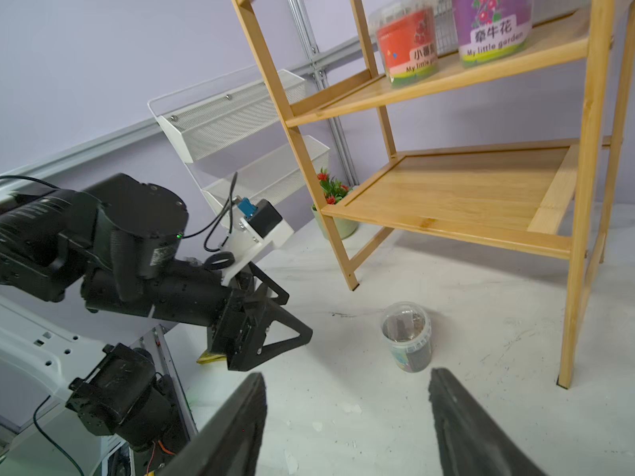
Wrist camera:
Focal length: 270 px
- offset to the red-labelled seed container near (402, 23), gripper frame (cm; positive means right and up and forward): 5, 14, 25
- tool tip to the purple-labelled container near (494, 23) (cm): 26
